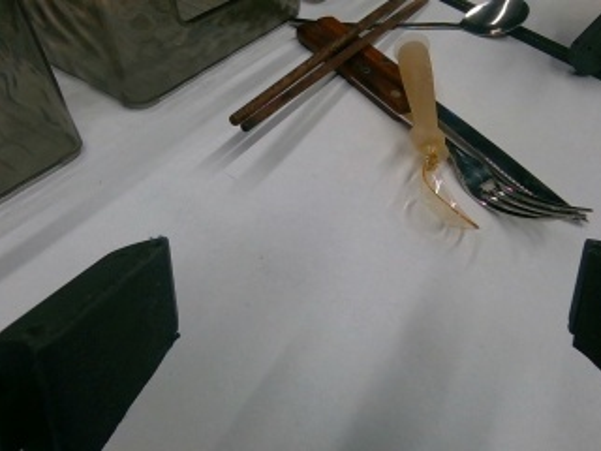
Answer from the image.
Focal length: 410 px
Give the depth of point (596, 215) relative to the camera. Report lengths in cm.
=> About 19 cm from the camera.
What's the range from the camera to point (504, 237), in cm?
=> Maybe 17 cm.
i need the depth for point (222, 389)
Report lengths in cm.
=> 13 cm or so.
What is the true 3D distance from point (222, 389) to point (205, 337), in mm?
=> Best guess: 19 mm.
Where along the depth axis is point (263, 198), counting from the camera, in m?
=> Approximately 0.18 m.
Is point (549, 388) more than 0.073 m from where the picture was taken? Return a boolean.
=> true
